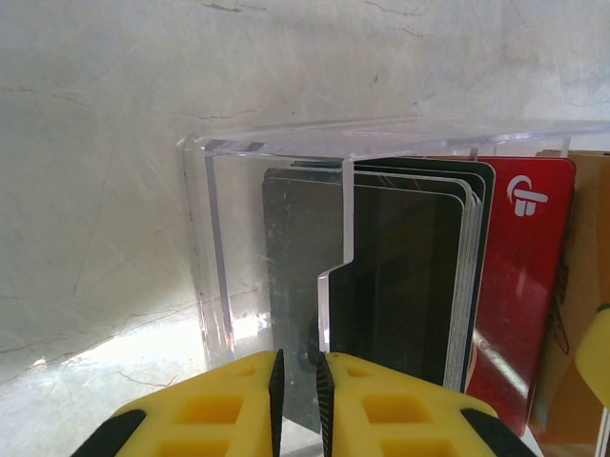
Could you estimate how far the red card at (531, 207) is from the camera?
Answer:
9.8 centimeters
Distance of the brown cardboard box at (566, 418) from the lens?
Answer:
10.6 centimeters
